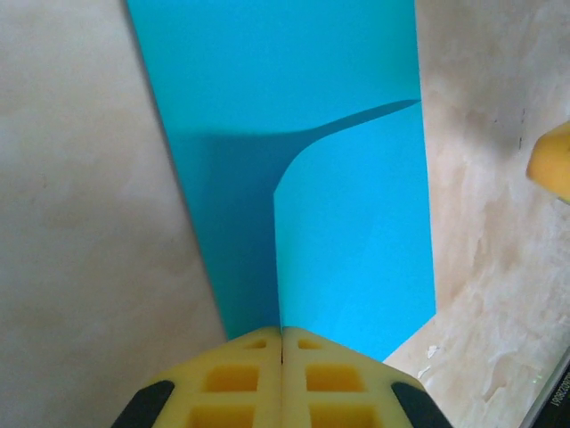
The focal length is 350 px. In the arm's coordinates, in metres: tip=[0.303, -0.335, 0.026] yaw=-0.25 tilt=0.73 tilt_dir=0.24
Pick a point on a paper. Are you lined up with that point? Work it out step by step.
Paper: at (295, 107)
Where the gripper would land if lowered straight down: (262, 332)
Offset right in the picture ≈ 0.010 m
Offset up in the picture ≈ 0.063 m
Picture right, in the arm's axes = (cos(yaw), sin(yaw)) = (cos(-0.25), sin(-0.25)) = (0.969, -0.247)
Picture up, in the arm's axes = (-sin(yaw), cos(yaw)) = (0.247, 0.969)
Move = offset right * picture right + offset up * picture up = 0.010 * (0.969, -0.247) + 0.063 * (0.247, 0.969) = (0.025, 0.059) m
Target = tip + move = (0.303, -0.335) + (0.025, 0.059) = (0.328, -0.276) m
Length of the move = sqrt(0.025^2 + 0.059^2) = 0.064 m
Lined up (within 0.02 m)? 0.064 >= 0.02, so no
